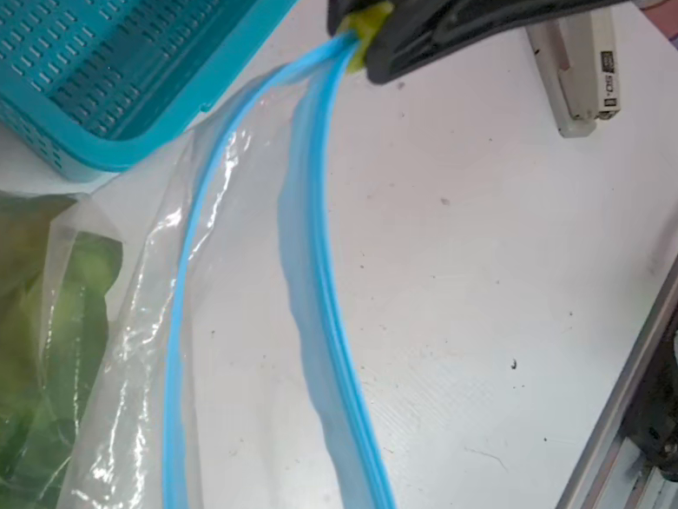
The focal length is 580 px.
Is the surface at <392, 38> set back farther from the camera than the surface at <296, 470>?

No

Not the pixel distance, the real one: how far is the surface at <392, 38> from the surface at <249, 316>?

Around 261 millimeters

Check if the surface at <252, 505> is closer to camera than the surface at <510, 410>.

Yes

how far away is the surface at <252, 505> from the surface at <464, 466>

Around 155 millimeters

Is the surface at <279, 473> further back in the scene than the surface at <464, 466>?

No

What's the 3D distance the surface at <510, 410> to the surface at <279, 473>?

Around 181 millimeters

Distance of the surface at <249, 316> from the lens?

Around 373 millimeters

